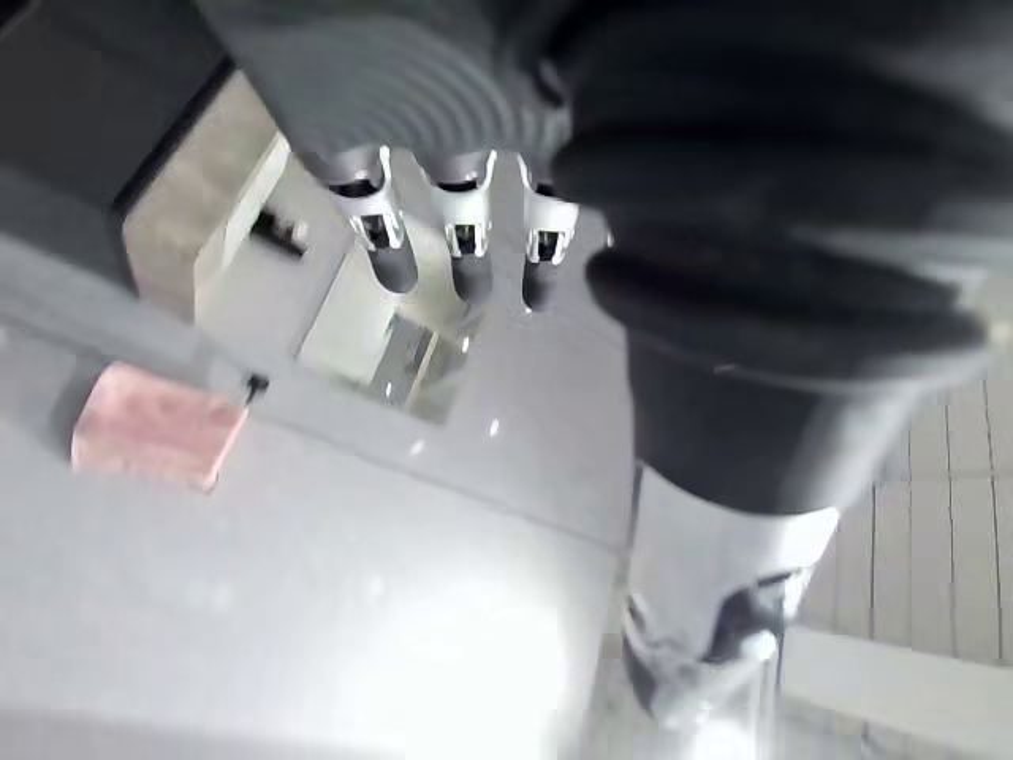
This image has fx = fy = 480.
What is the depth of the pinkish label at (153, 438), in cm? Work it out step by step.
True span ≈ 24.0 cm
Edge pixels: (142, 476), (172, 382)
Apparent span = √((172 - 142)² + (476 - 382)²) = 99 px
Distance = focal length × true span / apparent span = 480 × 24.0 / 99 = 116.4 cm
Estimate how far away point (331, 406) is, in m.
1.451
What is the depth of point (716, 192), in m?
0.057
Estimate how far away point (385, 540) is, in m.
1.473
